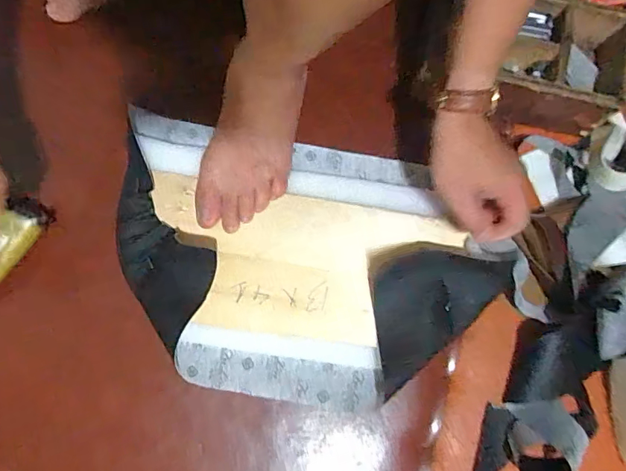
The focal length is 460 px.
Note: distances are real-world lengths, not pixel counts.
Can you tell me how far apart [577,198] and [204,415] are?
0.484m

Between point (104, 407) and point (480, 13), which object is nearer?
point (480, 13)

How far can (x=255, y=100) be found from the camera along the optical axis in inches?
19.30

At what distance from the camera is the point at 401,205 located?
1.766 ft

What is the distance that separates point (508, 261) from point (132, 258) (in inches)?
16.02

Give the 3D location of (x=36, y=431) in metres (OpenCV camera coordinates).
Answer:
(-0.304, 0.214, 0.501)

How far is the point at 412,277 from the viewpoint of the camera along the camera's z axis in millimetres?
507

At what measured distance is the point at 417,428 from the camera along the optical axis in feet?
1.671

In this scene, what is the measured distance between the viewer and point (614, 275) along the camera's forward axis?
0.518 metres

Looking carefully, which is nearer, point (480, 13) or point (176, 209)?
point (480, 13)

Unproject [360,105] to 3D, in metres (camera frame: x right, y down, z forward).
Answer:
(0.068, -0.186, 0.668)

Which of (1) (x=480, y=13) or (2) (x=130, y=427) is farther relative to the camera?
(2) (x=130, y=427)

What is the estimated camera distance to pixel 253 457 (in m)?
0.493

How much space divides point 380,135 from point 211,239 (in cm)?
29.1

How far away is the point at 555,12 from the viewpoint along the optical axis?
52.5 cm

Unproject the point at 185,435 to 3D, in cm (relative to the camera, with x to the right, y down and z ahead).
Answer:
(-13.9, 21.7, 49.8)

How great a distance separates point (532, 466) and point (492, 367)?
0.344 ft

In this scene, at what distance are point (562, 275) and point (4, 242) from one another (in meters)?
0.605

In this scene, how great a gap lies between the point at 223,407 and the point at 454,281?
0.944 feet

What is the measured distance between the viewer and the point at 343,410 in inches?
19.27

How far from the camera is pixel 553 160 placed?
1.854ft
